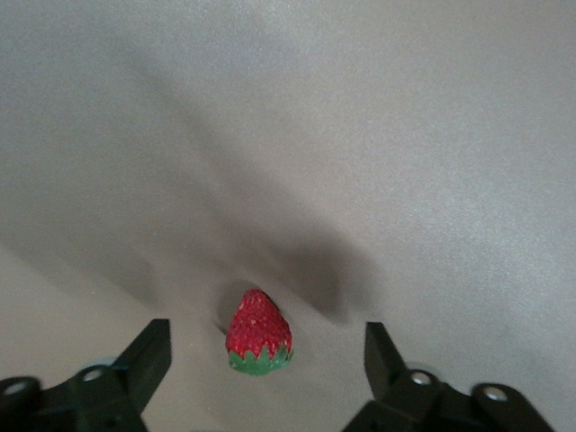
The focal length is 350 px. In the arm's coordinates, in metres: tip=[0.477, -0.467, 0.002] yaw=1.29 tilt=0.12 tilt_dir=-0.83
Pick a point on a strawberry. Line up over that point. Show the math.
Strawberry: pixel (258, 337)
Spot straight below the gripper: (268, 351)
Gap right in the image ≈ -0.002 m
Gap up in the image ≈ 0.015 m
Image right, in the arm's axes = (cos(yaw), sin(yaw)) = (cos(1.29), sin(1.29)) = (0.277, 0.961)
Image up, in the arm's axes = (-sin(yaw), cos(yaw)) = (-0.961, 0.277)
Move = gap right × image right + gap up × image up = -0.002 × (0.277, 0.961) + 0.015 × (-0.961, 0.277) = (-0.015, 0.002) m
Goal = tip + move = (0.477, -0.467) + (-0.015, 0.002) = (0.462, -0.465) m
Length of the move = √((-0.015)² + 0.002²) = 0.015 m
Lined up to begin with (within 0.02 m)? 0.015 < 0.02, so yes
